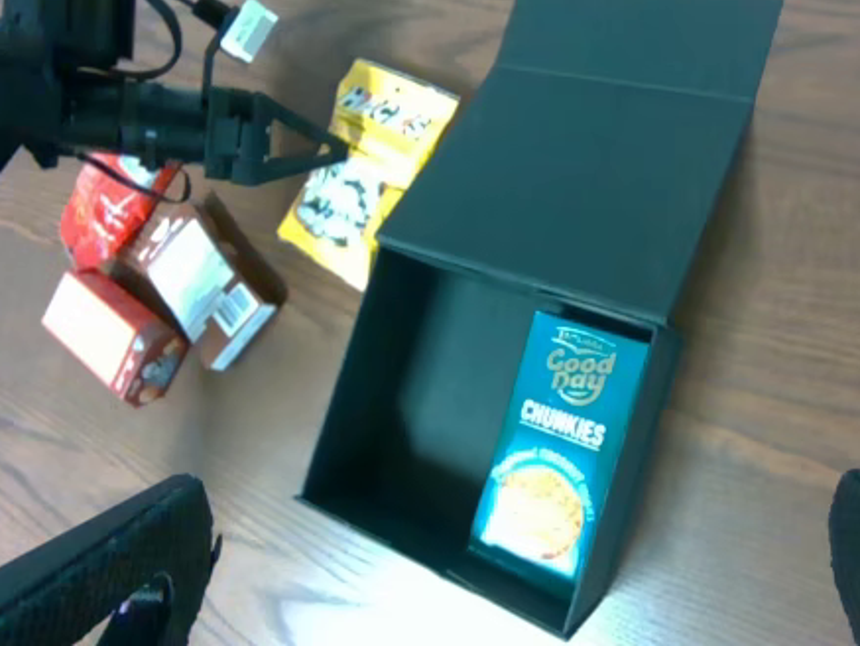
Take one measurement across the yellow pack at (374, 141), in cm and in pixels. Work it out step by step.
True span ≈ 16.5 cm
Edges: (315, 258), (408, 75)
Span in the image = sqrt((408 - 315)^2 + (258 - 75)^2) = 205 px
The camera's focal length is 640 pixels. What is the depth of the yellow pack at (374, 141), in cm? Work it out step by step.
Depth = focal length * true span / span in the image = 640 * 16.5 / 205 = 51.5 cm
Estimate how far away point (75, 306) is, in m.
0.590
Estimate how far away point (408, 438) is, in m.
0.482
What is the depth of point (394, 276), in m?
0.445
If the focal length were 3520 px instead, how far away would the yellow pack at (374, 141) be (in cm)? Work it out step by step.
Depth = focal length * true span / span in the image = 3520 * 16.5 / 205 = 283.3 cm
